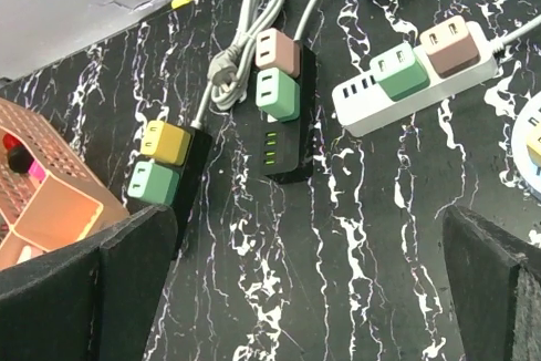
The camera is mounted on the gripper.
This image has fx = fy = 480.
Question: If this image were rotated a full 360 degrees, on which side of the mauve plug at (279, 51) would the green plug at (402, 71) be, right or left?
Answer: right

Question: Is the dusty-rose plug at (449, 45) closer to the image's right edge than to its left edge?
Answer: yes

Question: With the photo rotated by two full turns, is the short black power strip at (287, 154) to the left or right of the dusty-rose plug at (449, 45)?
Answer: left

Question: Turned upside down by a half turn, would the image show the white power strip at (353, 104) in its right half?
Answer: no

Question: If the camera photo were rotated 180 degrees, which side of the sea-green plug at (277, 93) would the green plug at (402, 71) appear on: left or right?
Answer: left

